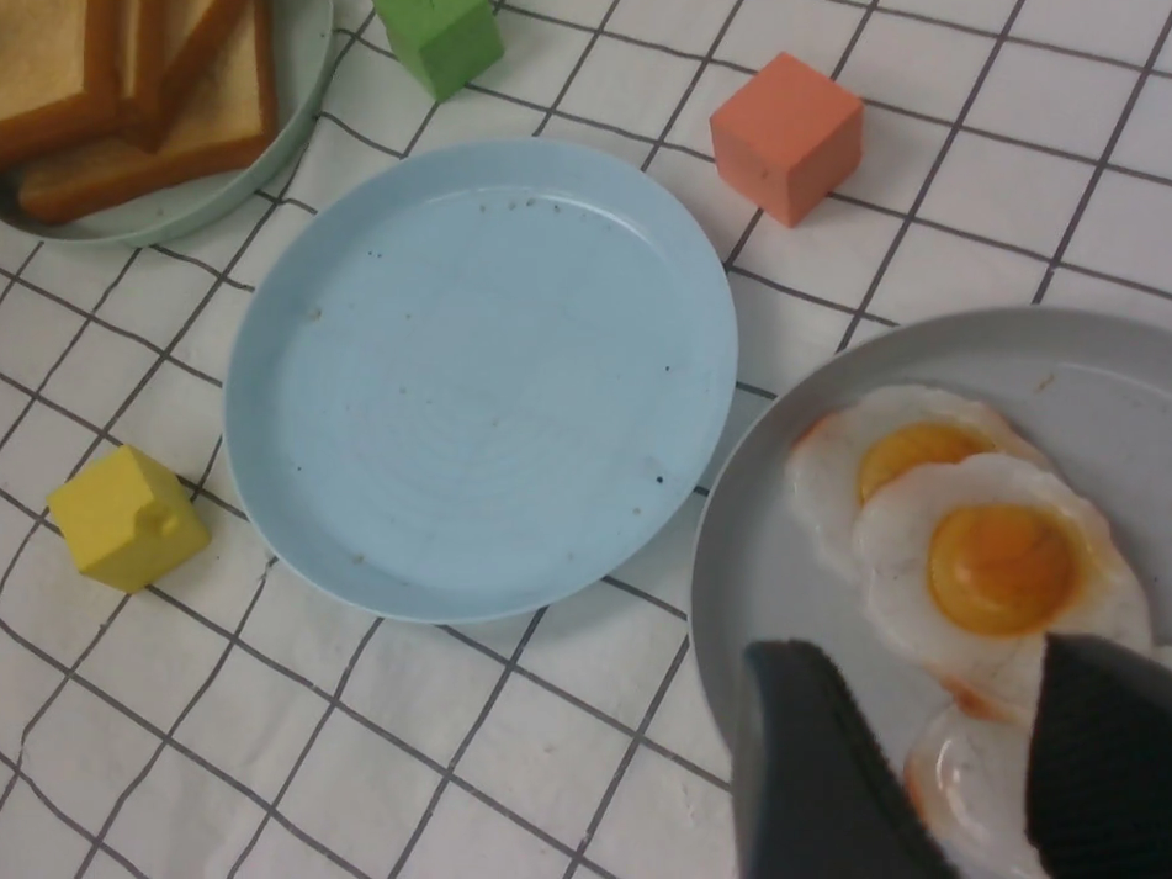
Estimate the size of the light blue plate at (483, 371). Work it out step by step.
Physical size ≈ 18.8 cm
Edges: (225, 437), (734, 324)
Size in the image = √((734 − 225)² + (437 − 324)²) = 521 px
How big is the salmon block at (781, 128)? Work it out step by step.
Physical size ≈ 4.7 cm
Edges: (741, 88), (837, 184)
Size in the image = √((837 − 741)² + (184 − 88)²) = 136 px
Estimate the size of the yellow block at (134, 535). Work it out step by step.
Physical size ≈ 4.7 cm
Edges: (91, 464), (159, 576)
Size in the image = √((159 − 91)² + (576 − 464)²) = 131 px
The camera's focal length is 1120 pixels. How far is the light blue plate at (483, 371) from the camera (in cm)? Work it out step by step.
Depth = focal length × physical size / size in the image = 1120 × 18.8 / 521 = 40.4 cm
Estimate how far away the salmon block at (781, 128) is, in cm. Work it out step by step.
Depth = focal length × physical size / size in the image = 1120 × 4.7 / 136 = 38.7 cm
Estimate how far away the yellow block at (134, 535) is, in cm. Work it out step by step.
Depth = focal length × physical size / size in the image = 1120 × 4.7 / 131 = 40.2 cm
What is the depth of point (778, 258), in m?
0.396
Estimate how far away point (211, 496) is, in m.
0.428
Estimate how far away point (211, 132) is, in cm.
46.7
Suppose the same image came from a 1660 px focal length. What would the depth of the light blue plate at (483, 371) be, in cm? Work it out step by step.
Depth = focal length × physical size / size in the image = 1660 × 18.8 / 521 = 59.9 cm
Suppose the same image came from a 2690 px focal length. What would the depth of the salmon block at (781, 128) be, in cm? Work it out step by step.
Depth = focal length × physical size / size in the image = 2690 × 4.7 / 136 = 93.0 cm
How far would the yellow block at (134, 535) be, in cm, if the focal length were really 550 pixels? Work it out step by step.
Depth = focal length × physical size / size in the image = 550 × 4.7 / 131 = 19.7 cm
